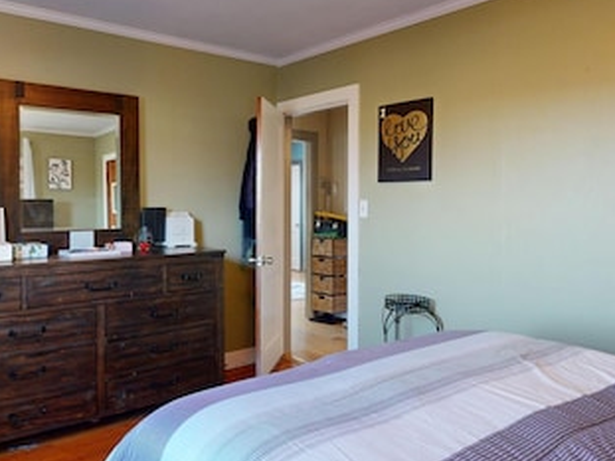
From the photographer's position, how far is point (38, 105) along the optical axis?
9.55 feet

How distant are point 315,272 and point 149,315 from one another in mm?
2831

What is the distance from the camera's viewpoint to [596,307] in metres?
2.65

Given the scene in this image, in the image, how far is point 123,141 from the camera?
3.29 m

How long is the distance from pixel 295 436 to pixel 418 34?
109 inches

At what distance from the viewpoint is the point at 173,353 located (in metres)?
3.07

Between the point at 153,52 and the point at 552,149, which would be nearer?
the point at 552,149

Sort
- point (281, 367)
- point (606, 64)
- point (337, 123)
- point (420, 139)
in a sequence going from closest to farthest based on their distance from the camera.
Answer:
point (606, 64), point (420, 139), point (281, 367), point (337, 123)

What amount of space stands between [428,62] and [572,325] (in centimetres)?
165

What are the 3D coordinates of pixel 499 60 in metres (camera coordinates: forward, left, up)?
(2.91, -1.02, 0.93)

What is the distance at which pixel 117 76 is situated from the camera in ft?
10.7

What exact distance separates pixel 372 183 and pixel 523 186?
0.97m

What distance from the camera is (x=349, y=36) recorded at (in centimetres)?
358

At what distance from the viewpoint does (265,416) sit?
1.21 meters

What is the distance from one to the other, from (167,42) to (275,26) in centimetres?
78

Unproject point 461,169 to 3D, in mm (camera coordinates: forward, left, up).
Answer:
(3091, -867, 361)

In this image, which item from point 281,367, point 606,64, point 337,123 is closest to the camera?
point 606,64

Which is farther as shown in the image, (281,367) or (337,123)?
(337,123)

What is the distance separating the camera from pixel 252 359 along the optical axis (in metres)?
4.07

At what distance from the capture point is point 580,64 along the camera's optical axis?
104 inches

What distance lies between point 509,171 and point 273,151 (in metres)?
1.57

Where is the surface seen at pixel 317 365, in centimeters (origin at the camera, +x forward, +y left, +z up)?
(165, -2, -41)
